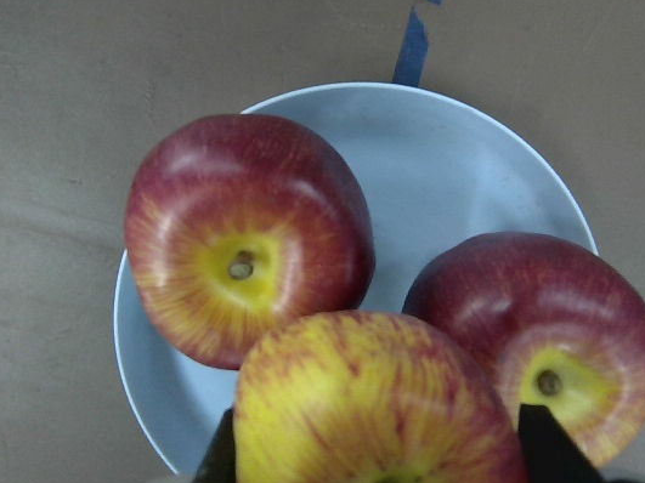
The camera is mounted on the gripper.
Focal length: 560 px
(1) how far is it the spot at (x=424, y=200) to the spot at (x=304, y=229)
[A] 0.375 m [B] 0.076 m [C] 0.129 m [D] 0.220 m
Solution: [B]
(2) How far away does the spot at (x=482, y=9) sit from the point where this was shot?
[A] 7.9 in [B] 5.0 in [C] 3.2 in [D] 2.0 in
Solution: [A]
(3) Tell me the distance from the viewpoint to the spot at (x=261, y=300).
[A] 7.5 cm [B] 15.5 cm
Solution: [B]
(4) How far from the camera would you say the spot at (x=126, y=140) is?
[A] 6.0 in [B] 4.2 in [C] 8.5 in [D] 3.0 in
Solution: [C]
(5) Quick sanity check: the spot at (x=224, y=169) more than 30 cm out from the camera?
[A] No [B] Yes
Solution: [A]
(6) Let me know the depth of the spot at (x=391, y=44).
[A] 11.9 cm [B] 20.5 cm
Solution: [B]
